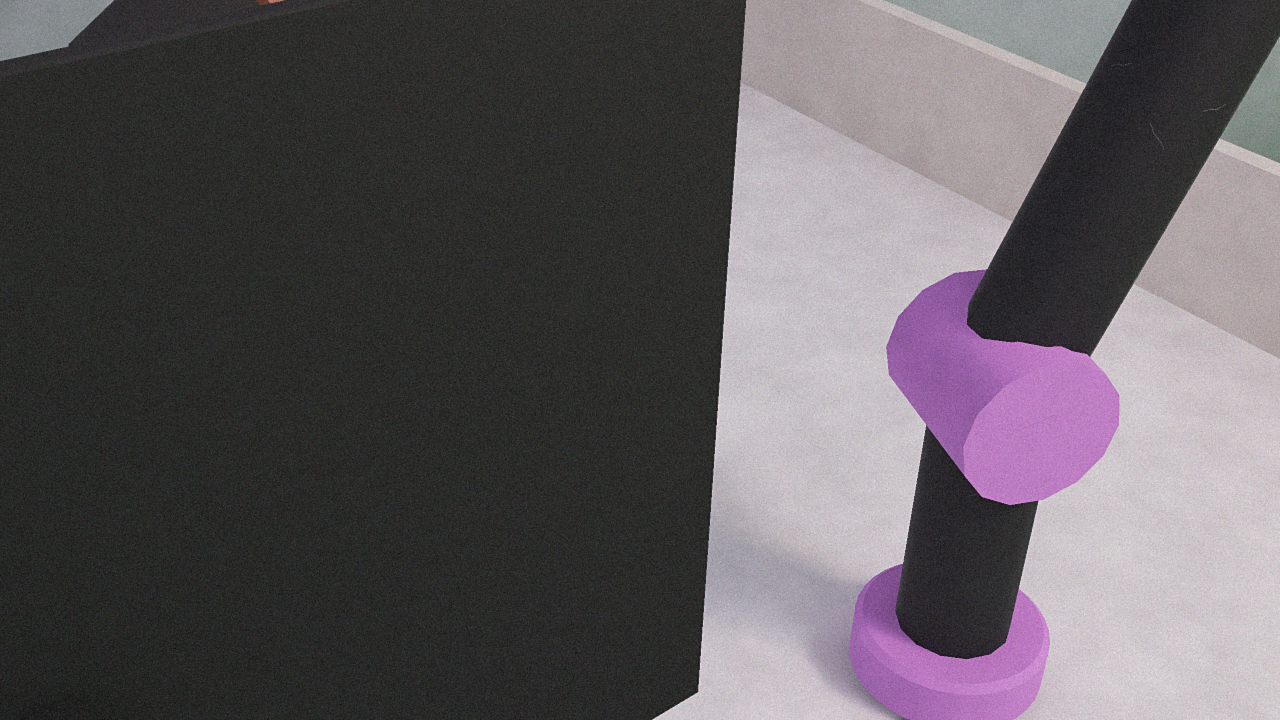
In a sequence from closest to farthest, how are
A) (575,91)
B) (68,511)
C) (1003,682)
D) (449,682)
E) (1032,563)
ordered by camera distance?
1. (68,511)
2. (575,91)
3. (449,682)
4. (1003,682)
5. (1032,563)

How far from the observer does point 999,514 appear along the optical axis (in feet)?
2.361

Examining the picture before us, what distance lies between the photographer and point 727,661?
2.676 ft

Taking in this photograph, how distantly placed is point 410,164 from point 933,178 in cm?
99.9

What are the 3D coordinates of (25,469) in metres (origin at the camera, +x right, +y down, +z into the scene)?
(-0.156, 0.028, 0.368)

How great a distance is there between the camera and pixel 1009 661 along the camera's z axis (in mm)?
773

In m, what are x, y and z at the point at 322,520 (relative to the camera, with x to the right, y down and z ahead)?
(-0.096, 0.049, 0.441)

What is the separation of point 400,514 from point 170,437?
3.56 inches

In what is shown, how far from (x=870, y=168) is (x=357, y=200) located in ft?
3.326

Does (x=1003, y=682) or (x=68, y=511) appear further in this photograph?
(x=1003, y=682)

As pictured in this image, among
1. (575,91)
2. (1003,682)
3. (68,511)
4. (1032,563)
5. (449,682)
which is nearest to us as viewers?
(68,511)

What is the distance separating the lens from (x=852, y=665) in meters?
0.810

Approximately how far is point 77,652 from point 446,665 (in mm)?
140

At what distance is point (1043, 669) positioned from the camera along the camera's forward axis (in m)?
0.785

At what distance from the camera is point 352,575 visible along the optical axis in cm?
45.9

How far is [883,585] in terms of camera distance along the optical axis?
32.30 inches

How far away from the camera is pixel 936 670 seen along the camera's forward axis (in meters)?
0.766

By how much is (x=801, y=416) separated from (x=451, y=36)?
0.659 m

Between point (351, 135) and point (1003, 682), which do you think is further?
point (1003, 682)

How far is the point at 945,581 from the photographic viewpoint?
75.0 cm

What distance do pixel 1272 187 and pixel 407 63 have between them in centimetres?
85.3

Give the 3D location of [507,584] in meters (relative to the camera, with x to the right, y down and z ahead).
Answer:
(-0.047, 0.079, 0.511)
